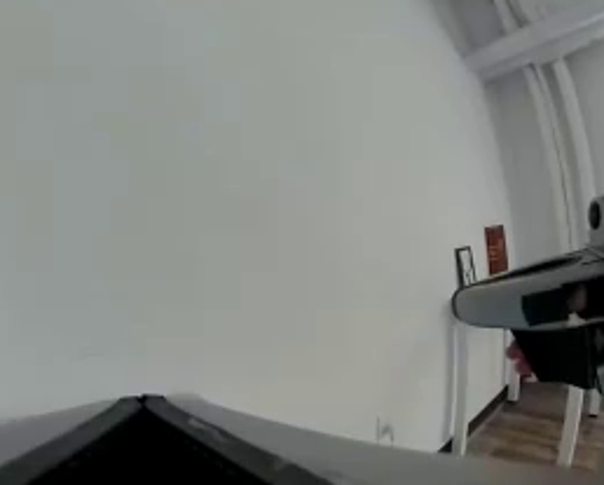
[request] i need the depth for point 279,296
[inches] Just the number.
[reply] 37.7
[request] Camera-to-point 375,376 range? [inches] Just the number.
[reply] 48.3
[request] What's the range from the camera to point 153,376? [inches] Just the number.
[reply] 28.0
[request] Point 396,202: less than 30 inches from camera?
[reply] No
[request] Camera distance of point 31,268? [inches] Just the number.
[reply] 21.5
[request] Given 30 inches, is point 382,310 nearer the camera than that?
[reply] No
